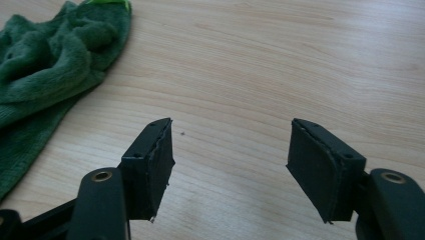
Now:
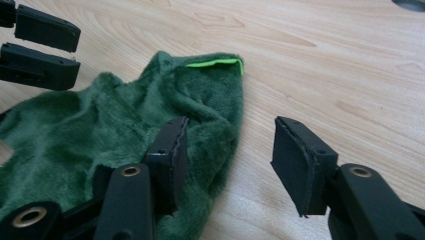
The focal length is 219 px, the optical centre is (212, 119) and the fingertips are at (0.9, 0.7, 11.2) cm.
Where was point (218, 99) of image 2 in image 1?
[108, 21]
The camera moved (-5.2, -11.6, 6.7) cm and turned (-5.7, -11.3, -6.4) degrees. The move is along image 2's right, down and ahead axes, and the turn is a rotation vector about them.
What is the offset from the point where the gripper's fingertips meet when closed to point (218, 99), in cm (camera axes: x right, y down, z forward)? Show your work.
Same point in image 1: (108, 21)
Lens distortion: small
Corrected for the turn = (108, 21) rotated by (5.7, 11.3, 6.4) degrees = (165, -7)
Shift in y = -7 − 99 = -106 px
Pixels from centre = -7 − 119 = -126 px
Depth = (focal length × move down − pixels from centre × move ahead) ÷ shift = (219 × (-11.6) − (-126) × 6.7) ÷ (-106) = (-2540.4 − (-844.2)) ÷ (-106) = -1696.2 ÷ (-106) = 16.0 cm
Right of the camera = (x − centre x) × depth ÷ focal length = (218 − 212) × 16.0 ÷ 219 = 0.4 cm
Down from the camera = (y − centre y) × depth ÷ focal length = (99 − 119) × 16.0 ÷ 219 = -1.5 cm
Offset = (right, down, depth) − fingertips = (0.4, -1.5, 16.0) − (0.9, 0.7, 11.2) = (-0.5, -2.2, 4.8) cm
Would closing now pinch that exact spot? no
